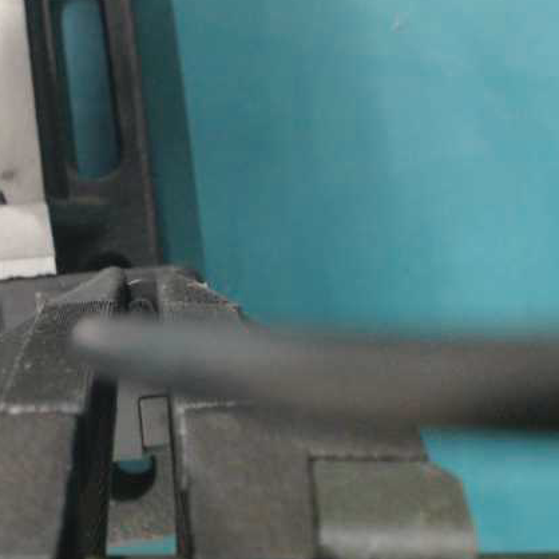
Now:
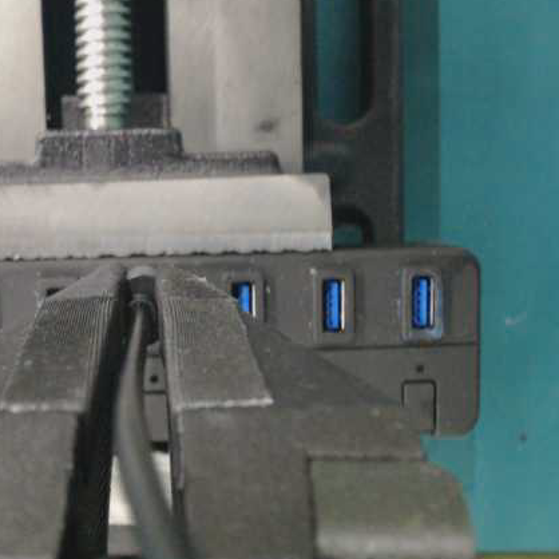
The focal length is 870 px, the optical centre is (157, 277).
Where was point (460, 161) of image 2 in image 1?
[219, 208]
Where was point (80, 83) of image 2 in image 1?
out of view
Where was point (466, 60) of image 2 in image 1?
[212, 117]
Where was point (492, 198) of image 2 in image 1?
[255, 240]
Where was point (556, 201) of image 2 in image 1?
[316, 239]
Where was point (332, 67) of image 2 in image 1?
[88, 131]
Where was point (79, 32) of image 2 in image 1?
out of view
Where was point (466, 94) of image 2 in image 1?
[216, 147]
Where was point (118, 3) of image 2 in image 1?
out of view
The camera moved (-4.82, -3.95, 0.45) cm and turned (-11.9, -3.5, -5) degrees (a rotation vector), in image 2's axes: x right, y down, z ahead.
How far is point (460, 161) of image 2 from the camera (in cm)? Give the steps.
In image 1: (219, 208)
Lens distortion: small
Without the rotation = (219, 208) rotated by (11.9, 3.5, 5) degrees = (291, 28)
Parallax in x = 291 - 460 = -169 px
Pixels from centre = 291 - 157 = 134 px
Depth = (focal length * move right - pixels from centre * move ahead) / parallax = (870 * (-4.82) - 134 * 0.45) / (-169) = (-4193.4 - 60.3) / (-169) = -4253.7 / (-169) = 25.2 cm
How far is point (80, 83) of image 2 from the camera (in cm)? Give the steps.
In image 1: out of view, so can't triangulate
Depth ~ 19.8 cm
